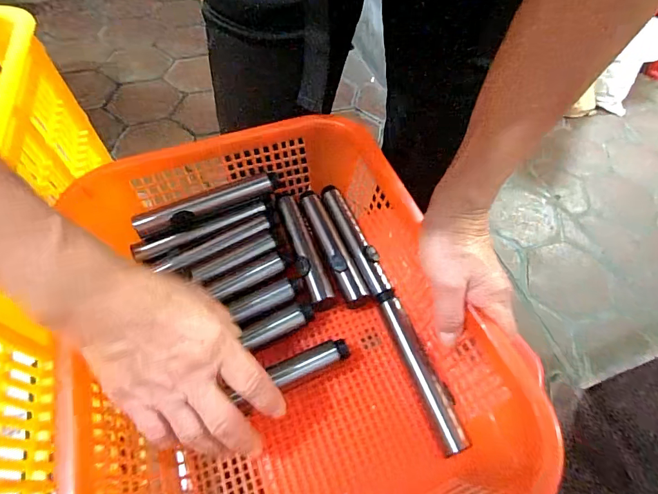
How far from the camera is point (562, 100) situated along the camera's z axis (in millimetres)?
228

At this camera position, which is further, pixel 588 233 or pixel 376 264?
pixel 588 233

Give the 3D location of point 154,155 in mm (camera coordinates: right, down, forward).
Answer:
(-172, -90, 388)

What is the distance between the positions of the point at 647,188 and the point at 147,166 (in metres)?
1.394

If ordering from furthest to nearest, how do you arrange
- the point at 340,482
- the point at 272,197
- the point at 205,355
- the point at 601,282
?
1. the point at 601,282
2. the point at 272,197
3. the point at 340,482
4. the point at 205,355

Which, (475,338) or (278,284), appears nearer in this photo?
(475,338)

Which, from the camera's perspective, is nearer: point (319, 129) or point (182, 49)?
point (319, 129)

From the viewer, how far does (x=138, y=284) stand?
0.249m

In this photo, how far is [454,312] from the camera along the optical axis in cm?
27.9

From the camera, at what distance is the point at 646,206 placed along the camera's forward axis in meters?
1.072

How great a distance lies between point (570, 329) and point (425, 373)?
0.744m

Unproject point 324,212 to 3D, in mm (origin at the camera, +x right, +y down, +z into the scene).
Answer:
(-4, -39, 429)

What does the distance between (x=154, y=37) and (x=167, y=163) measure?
56.59 inches

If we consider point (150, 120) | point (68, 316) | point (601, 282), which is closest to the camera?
point (68, 316)

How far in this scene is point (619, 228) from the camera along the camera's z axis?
1033 millimetres

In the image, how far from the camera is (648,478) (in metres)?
0.654

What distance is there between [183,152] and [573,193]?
1188 millimetres

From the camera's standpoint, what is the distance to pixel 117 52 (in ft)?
4.736

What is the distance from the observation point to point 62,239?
8.78 inches

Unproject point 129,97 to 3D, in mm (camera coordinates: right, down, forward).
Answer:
(-719, -541, 1425)

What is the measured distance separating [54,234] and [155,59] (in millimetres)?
1551

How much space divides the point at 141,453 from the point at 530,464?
0.923 ft

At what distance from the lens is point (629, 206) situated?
107.2cm
